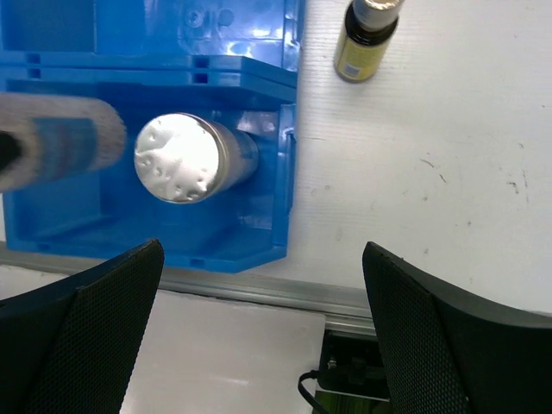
[INFO] range to point 188,192: 21.6 cm
[INFO] lens-to-point 469,400 distance: 7.1 cm
[INFO] point 434,80 distance from lens: 32.7 cm
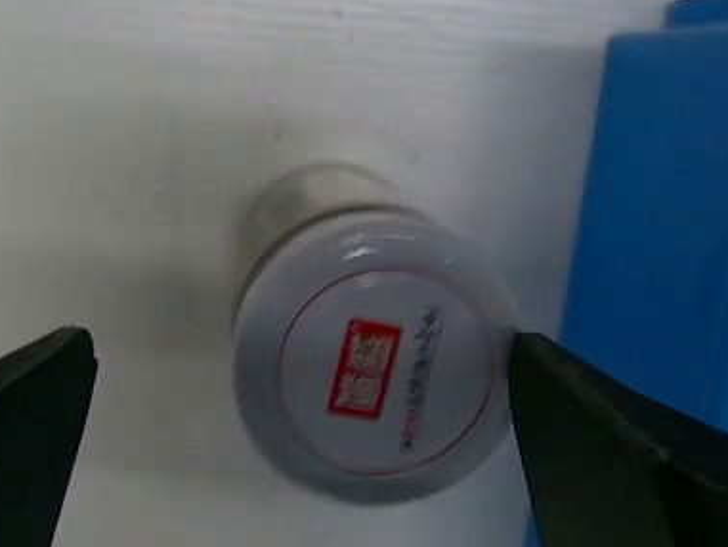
[INFO] range to point 493,398: 15.5 cm
[INFO] lens-to-point 81,100 distance: 21.9 cm
[INFO] point 578,532 distance from lens: 11.0 cm
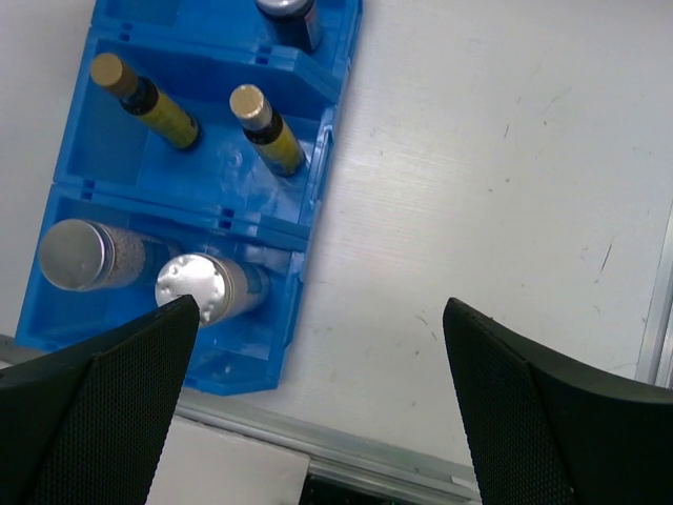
[INFO] range to point 334,471: 45.2 cm
[INFO] lens-to-point 302,256 distance: 41.1 cm
[INFO] point 498,296 distance from lens: 44.9 cm
